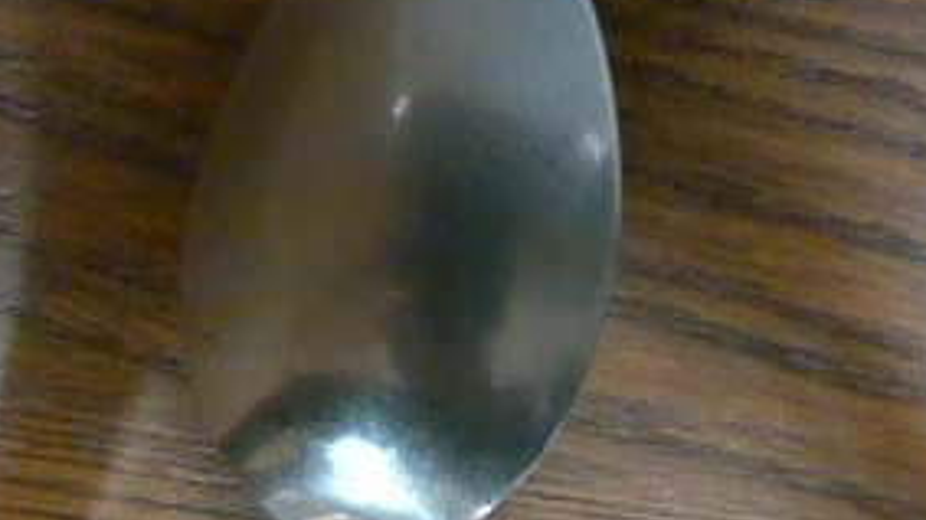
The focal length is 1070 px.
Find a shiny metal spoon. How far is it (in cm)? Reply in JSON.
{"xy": [407, 201], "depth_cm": 6.5}
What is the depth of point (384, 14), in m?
0.064
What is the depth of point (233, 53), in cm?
7.3
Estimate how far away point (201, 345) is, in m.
0.075
